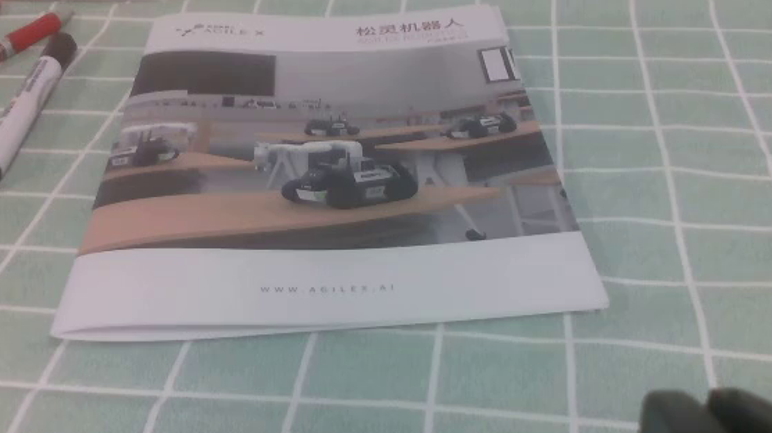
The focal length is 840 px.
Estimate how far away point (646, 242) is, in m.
0.348
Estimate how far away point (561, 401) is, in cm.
28.6
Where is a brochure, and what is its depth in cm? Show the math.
Position in the image: (340, 172)
Opposite edges: (101, 182), (549, 152)
Size in the image = √((549 - 101)² + (182 - 152)²) = 449 px
Physical size ≈ 21.0 cm
Distance from the camera = focal length × physical size / size in the image = 840 × 21.0 / 449 = 39.3 cm
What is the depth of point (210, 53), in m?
0.489
